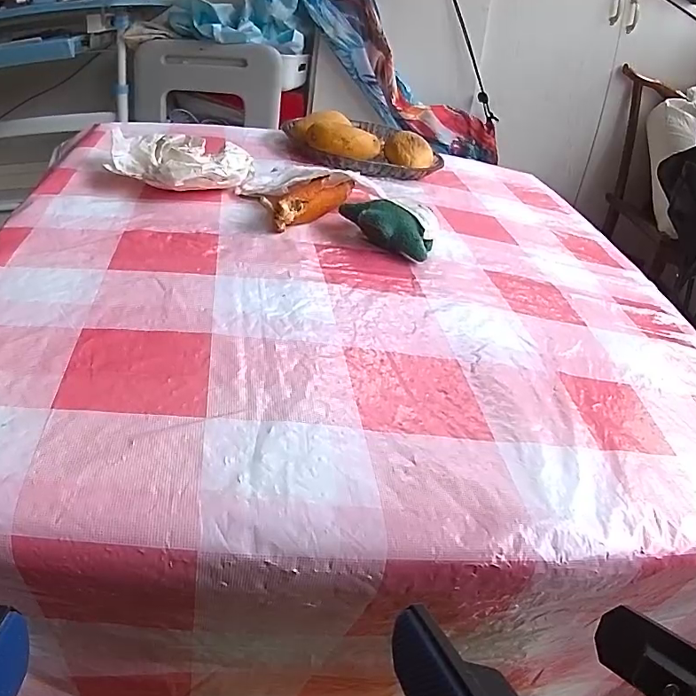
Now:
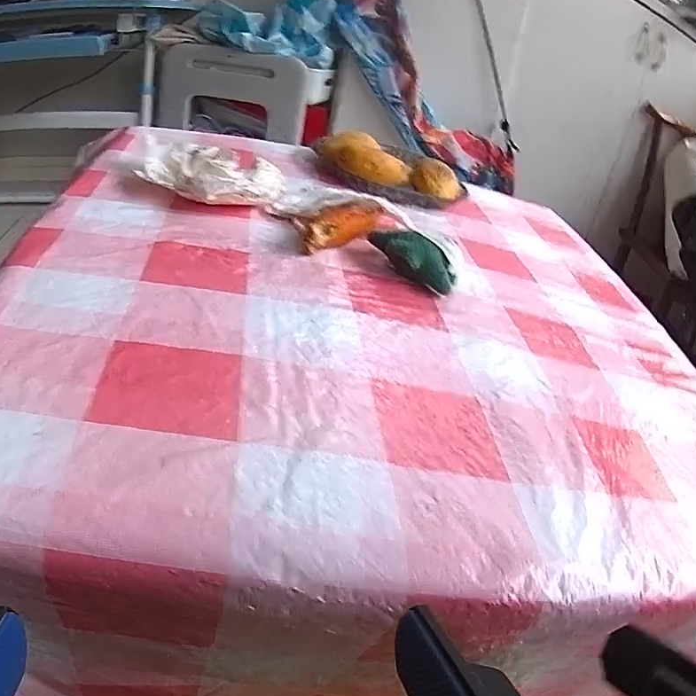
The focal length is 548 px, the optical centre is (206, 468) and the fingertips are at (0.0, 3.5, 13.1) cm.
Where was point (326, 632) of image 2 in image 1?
[306, 606]
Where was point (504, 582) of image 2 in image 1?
[491, 544]
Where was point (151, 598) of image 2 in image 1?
[124, 582]
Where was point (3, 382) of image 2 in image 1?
out of view
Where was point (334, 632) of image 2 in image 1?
[314, 606]
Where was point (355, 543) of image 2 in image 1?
[330, 513]
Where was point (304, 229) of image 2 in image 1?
[273, 206]
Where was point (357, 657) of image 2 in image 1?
[345, 632]
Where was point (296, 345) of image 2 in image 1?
[266, 320]
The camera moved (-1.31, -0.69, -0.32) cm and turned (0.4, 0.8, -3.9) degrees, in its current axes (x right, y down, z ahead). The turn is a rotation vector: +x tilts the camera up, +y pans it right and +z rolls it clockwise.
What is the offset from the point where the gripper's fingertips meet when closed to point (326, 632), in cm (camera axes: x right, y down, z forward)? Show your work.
In image 1: (306, 606)
Lens distortion: too large to triangulate
Estimated depth: about 17.2 cm
Right of the camera: about 4.0 cm
Down from the camera: about 5.4 cm
Offset = (right, down, depth) - fingertips = (4.0, 5.4, 17.2) - (0.0, 3.5, 13.1) = (4.0, 1.9, 4.1) cm
Between the fingers? no
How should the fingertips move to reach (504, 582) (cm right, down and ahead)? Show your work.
In image 1: (491, 544)
Lens distortion: too large to triangulate
Estimated depth: about 16.4 cm
Right of the camera: about 10.1 cm
Down from the camera: about 3.9 cm
Offset = (right, down, depth) - fingertips = (10.1, 3.9, 16.4) - (0.0, 3.5, 13.1) = (10.1, 0.4, 3.3) cm
Between the fingers? no
